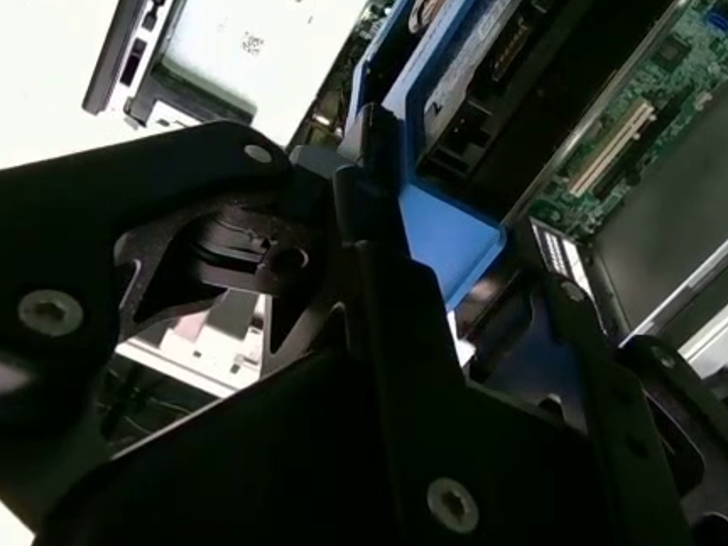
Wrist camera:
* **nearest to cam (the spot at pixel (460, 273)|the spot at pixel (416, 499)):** The spot at pixel (416, 499).
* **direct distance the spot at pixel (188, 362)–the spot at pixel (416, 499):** 25.2 inches.
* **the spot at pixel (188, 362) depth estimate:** 26.7 inches.
